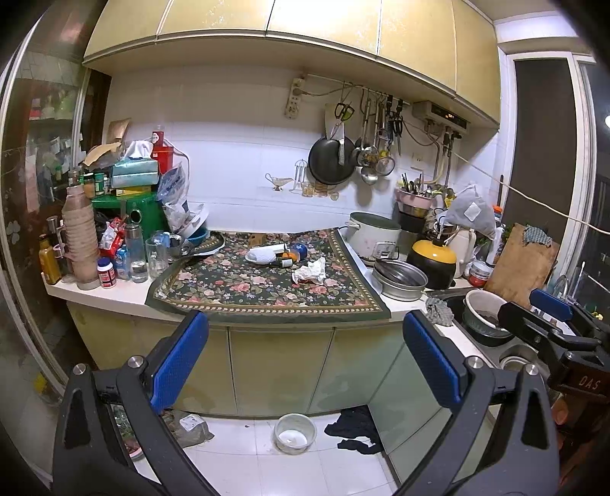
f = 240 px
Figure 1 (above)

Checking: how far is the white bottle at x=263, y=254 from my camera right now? The white bottle at x=263, y=254 has a depth from the camera of 84.6 centimetres.
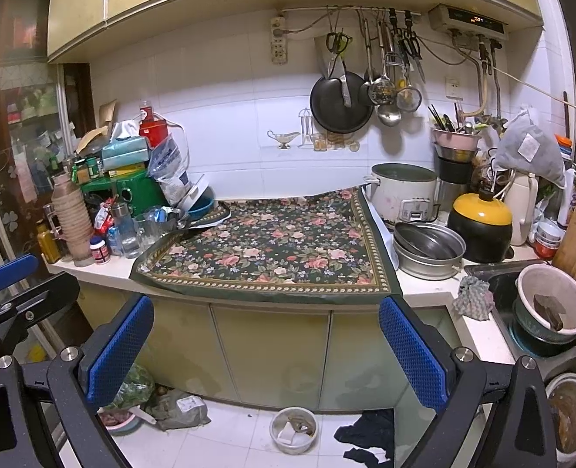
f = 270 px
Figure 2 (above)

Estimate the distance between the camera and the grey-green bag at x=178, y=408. Measured from the camera, the grey-green bag at x=178, y=408 is 92.2 centimetres away.
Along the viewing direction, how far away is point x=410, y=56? The distance from the camera to point x=410, y=56 comes out to 71.9 centimetres.
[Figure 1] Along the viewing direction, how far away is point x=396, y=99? Point x=396, y=99 appears at a camera distance of 89.3 centimetres.
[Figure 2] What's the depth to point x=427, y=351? Looking through the camera, point x=427, y=351 is about 8.0 centimetres away.
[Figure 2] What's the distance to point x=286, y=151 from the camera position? The depth of point x=286, y=151 is 101.8 centimetres.
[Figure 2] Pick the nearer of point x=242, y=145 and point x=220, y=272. Comparing point x=242, y=145 and point x=220, y=272, the smaller distance from the camera belongs to point x=220, y=272.
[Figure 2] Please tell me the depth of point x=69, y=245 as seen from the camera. Point x=69, y=245 has a depth from the camera of 68.9 centimetres.
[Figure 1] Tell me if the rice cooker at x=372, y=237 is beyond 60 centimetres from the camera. Yes.
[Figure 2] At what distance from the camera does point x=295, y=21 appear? Point x=295, y=21 lies at roughly 75.0 centimetres from the camera.
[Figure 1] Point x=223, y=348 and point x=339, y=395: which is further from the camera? Comparing point x=339, y=395 and point x=223, y=348, the more distant object is point x=339, y=395.
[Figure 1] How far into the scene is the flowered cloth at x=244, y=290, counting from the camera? The distance between the lens and the flowered cloth at x=244, y=290 is 70.2 centimetres.
